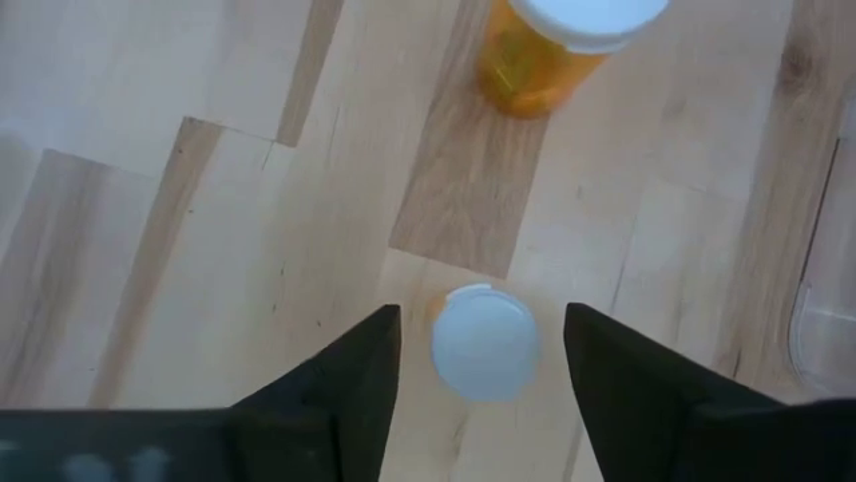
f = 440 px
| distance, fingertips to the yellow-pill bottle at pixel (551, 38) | 7 cm |
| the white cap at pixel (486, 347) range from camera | 10 cm |
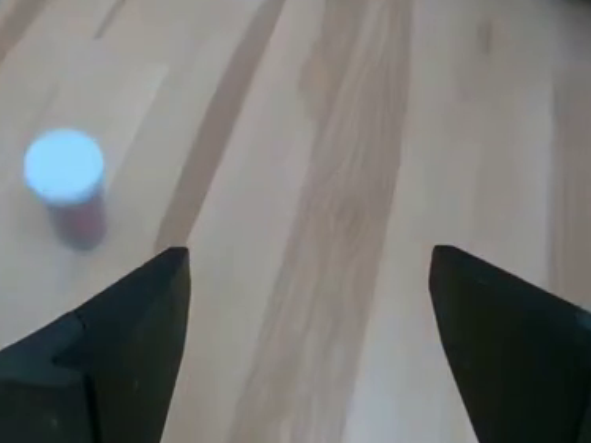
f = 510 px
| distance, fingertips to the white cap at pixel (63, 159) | 10 cm |
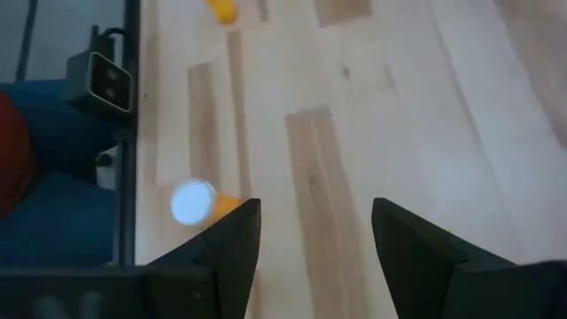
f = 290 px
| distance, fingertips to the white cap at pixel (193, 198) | 9 cm |
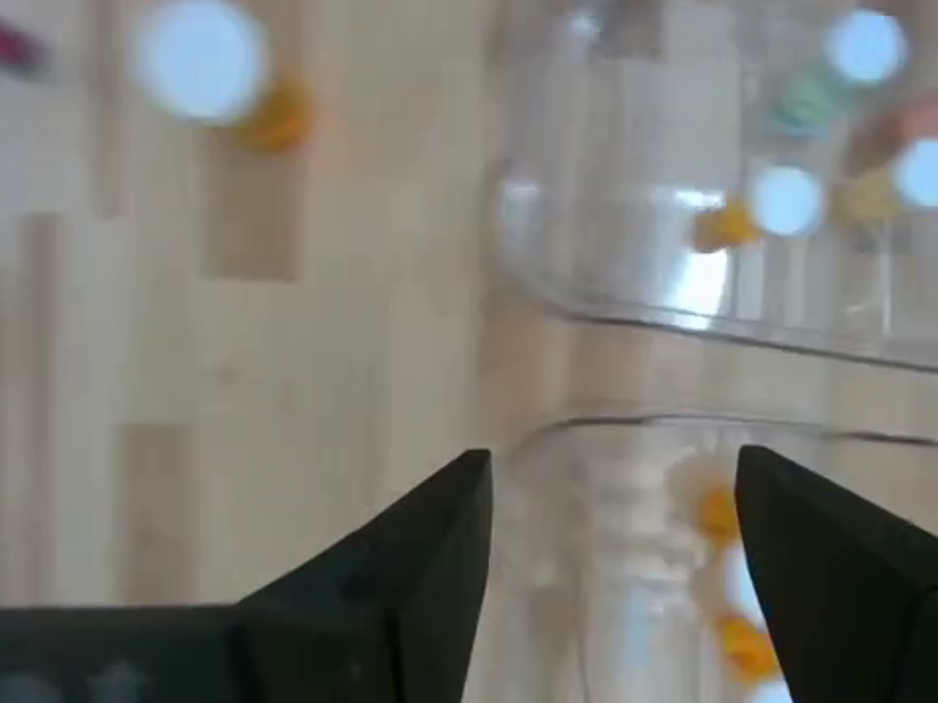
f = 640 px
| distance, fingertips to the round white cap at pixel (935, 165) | 22 cm |
